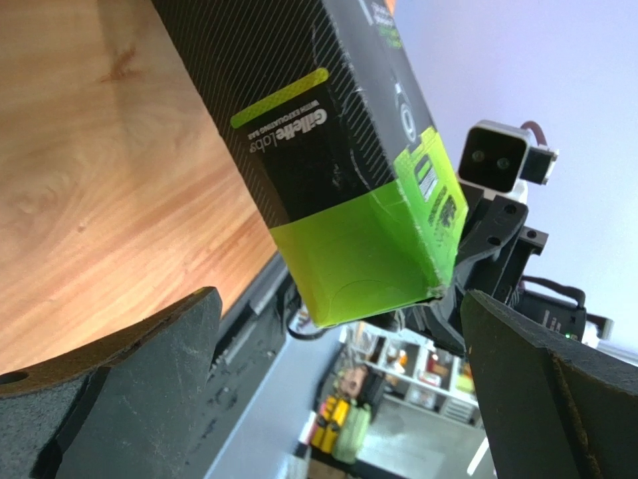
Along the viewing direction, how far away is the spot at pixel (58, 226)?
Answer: 17.4 centimeters.
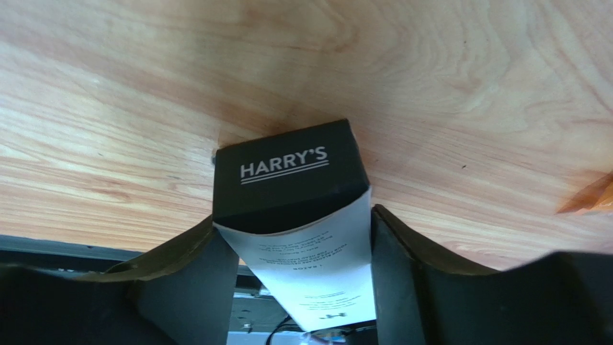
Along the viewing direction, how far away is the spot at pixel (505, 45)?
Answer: 9.6 centimeters.
